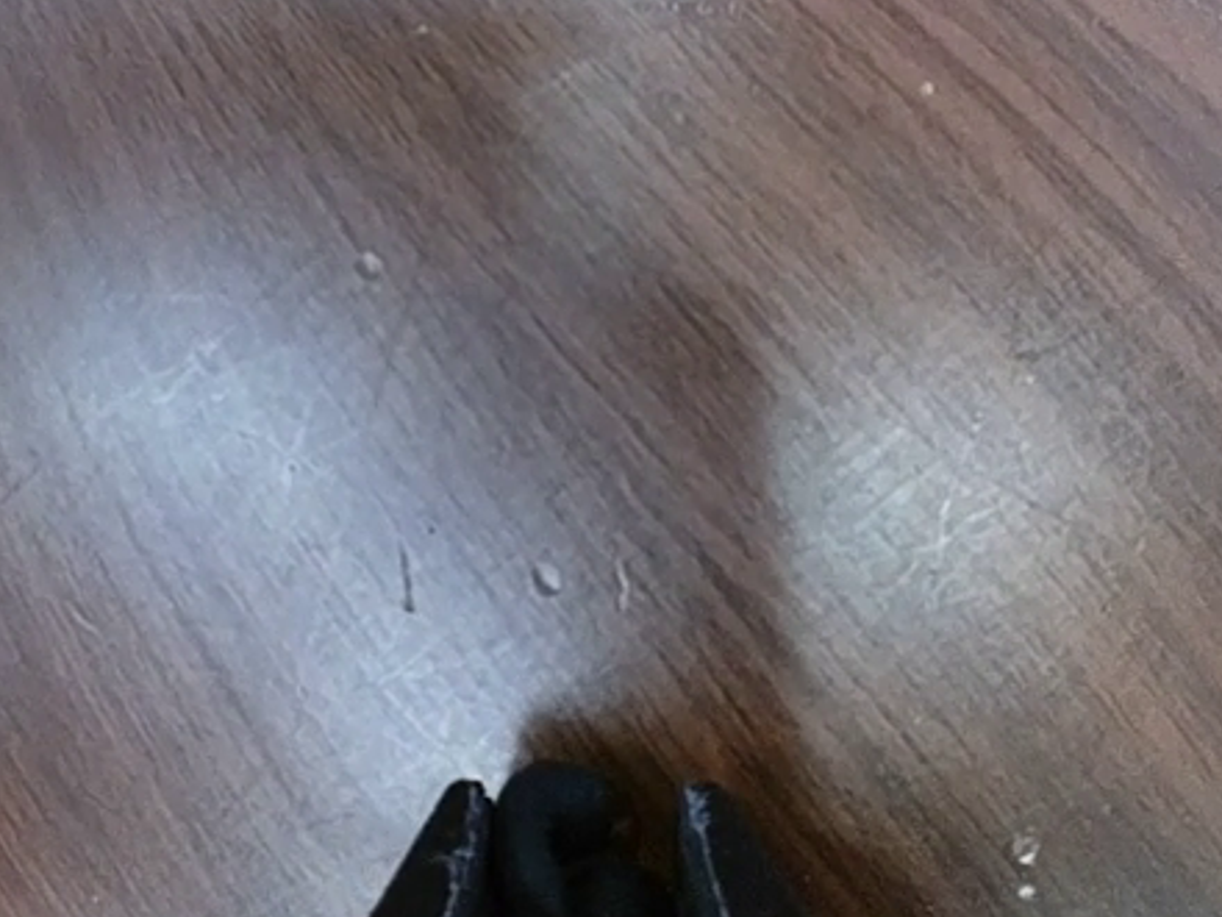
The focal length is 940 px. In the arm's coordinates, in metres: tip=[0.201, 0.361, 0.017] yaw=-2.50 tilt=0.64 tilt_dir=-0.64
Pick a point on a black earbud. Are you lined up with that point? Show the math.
Black earbud: pixel (590, 915)
Where the gripper would land if lowered vertically: (585, 829)
Offset right in the picture: about 0.001 m
Offset up in the picture: about -0.010 m
Picture right, in the arm's axes = (cos(yaw), sin(yaw)) = (cos(-2.50), sin(-2.50)) = (-0.801, -0.598)
Picture up, in the arm's axes = (-sin(yaw), cos(yaw)) = (0.598, -0.801)
Move = offset right * picture right + offset up * picture up = 0.001 * (-0.801, -0.598) + (-0.010) * (0.598, -0.801) = (-0.007, 0.007) m
Target = tip + move = (0.201, 0.361) + (-0.007, 0.007) = (0.194, 0.368) m
Length of the move = sqrt((-0.007)^2 + 0.007^2) = 0.010 m
Lined up (within 0.02 m)? 0.010 < 0.02, so yes
